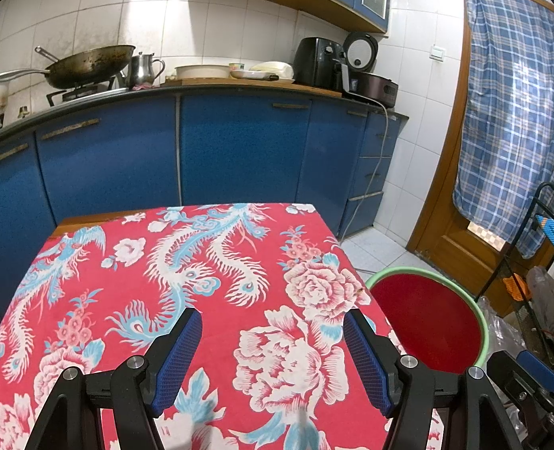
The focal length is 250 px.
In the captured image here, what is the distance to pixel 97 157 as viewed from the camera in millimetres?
471

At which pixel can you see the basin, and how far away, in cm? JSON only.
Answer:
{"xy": [476, 312], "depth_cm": 30.8}

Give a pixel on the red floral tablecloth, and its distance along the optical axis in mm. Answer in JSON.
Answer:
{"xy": [184, 277], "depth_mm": 315}

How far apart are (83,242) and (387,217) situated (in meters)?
1.586

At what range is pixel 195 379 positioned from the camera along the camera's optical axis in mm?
197

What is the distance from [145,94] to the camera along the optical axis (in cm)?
47.0

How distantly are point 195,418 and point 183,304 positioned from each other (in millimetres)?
143

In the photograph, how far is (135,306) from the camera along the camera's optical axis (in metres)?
0.261

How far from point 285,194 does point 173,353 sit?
2.939 ft

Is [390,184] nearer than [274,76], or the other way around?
[274,76]

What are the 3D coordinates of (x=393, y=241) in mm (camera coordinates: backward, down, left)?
(-1494, 97, -765)

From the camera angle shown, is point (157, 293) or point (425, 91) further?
point (425, 91)

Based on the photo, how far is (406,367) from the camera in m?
0.066

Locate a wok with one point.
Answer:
[85,63]

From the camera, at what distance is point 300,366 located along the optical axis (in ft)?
0.733

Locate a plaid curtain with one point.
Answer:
(520, 105)

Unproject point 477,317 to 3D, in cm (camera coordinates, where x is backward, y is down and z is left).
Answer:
(-30.1, 15.1, -35.2)

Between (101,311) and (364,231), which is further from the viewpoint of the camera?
(364,231)

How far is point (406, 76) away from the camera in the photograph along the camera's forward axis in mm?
1119

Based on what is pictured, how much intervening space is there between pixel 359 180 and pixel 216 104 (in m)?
0.871

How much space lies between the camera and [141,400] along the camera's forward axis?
0.167ft
